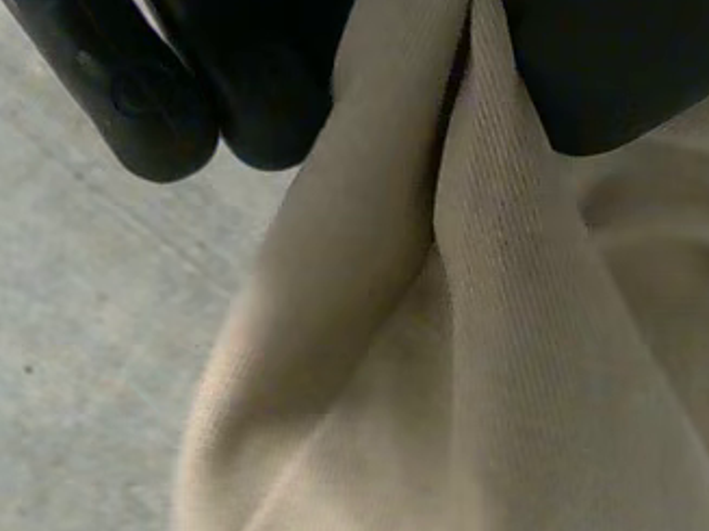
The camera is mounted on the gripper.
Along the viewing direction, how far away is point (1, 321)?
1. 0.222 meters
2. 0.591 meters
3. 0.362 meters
2.
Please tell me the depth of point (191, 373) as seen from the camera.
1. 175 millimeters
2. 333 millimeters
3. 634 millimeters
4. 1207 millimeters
3.
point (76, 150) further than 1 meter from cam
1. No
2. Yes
1.
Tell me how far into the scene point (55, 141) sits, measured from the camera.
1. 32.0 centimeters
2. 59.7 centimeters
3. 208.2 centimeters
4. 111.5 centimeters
2.
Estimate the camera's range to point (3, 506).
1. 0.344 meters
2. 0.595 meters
2.
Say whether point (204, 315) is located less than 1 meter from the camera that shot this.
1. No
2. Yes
2.
